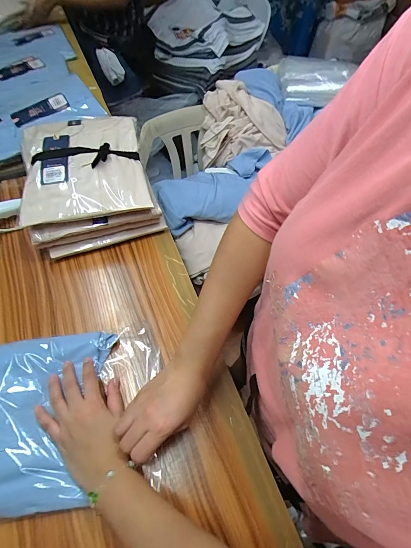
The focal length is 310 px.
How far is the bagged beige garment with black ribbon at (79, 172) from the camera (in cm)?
53.8
